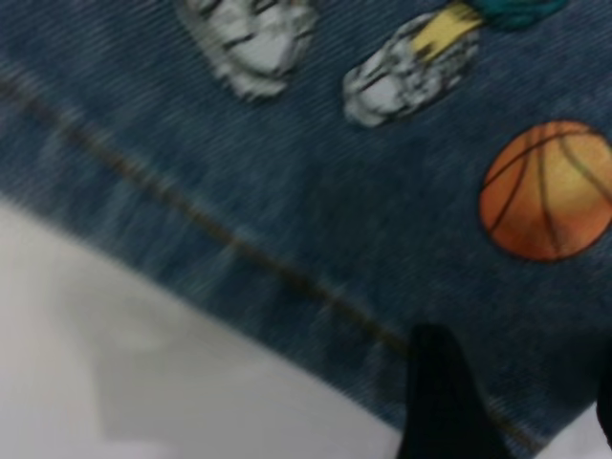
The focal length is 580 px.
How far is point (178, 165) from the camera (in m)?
0.107
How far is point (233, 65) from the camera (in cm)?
10.3
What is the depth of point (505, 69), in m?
0.110
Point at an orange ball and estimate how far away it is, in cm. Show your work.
Pixel: (547, 189)
Opposite edges: (545, 123), (545, 261)
Apparent size = 261 − 123 = 138 px
Real size ≈ 2.8 cm
Distance = focal length × real size ÷ apparent size = 580 × 2.8 ÷ 138 = 11.8 cm
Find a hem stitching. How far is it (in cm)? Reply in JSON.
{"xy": [240, 251], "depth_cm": 11.4}
